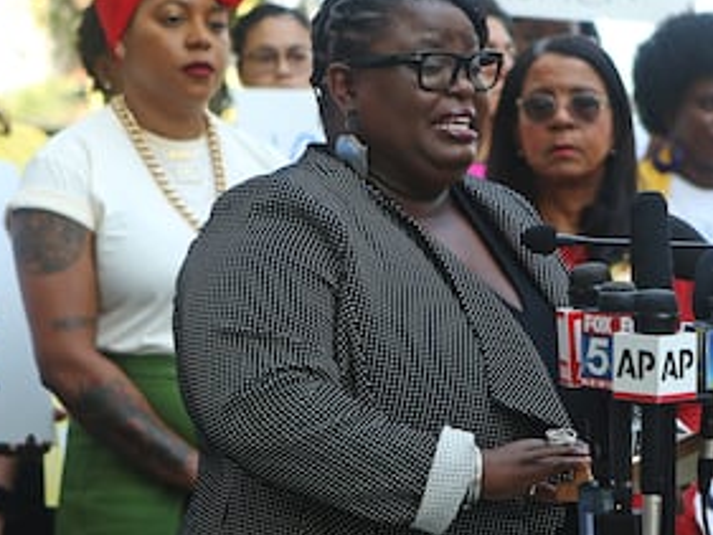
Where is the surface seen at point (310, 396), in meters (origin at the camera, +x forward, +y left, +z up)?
(3.20, 0.06, -0.18)

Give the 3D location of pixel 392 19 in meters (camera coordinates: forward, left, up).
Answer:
(3.49, -0.05, 0.37)

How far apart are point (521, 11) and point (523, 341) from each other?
4248 millimetres

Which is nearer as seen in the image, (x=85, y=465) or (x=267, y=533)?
(x=267, y=533)

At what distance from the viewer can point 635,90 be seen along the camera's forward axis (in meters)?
6.25

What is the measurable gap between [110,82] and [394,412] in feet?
7.27

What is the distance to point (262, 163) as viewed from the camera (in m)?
5.04

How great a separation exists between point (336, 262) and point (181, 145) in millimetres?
1640

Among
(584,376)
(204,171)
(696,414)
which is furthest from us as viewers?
(204,171)

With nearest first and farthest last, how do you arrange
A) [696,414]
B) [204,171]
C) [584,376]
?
1. [584,376]
2. [696,414]
3. [204,171]

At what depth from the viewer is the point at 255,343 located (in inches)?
128

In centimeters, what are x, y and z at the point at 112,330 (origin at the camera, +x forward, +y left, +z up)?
(471, 49, -13)

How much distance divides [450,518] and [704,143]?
3.07 meters

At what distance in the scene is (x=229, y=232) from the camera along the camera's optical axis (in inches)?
134

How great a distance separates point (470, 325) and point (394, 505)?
1.10ft

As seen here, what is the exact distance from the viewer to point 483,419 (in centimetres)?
335

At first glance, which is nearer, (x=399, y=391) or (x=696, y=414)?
(x=399, y=391)

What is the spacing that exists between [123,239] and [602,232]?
3.19 feet

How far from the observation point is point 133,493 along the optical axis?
4.65 m

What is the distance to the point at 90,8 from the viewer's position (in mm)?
5246

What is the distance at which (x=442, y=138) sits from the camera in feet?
11.4

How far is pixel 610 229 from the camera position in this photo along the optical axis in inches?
188

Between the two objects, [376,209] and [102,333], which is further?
[102,333]
